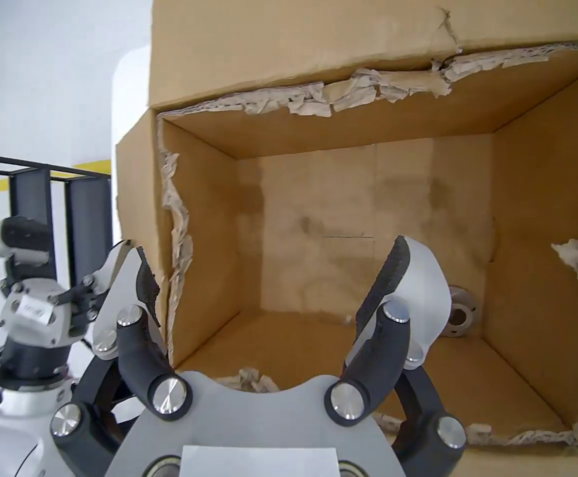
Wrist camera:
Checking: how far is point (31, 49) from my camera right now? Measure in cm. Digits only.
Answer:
130.7
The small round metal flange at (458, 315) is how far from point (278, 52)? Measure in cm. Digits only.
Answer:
31.5
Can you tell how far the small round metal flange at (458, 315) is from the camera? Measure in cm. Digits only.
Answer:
27.6
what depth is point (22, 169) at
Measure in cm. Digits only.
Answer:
90.8
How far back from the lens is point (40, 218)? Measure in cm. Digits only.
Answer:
90.3
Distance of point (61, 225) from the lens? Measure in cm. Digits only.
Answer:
127.0
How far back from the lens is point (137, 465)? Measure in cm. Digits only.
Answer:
4.5
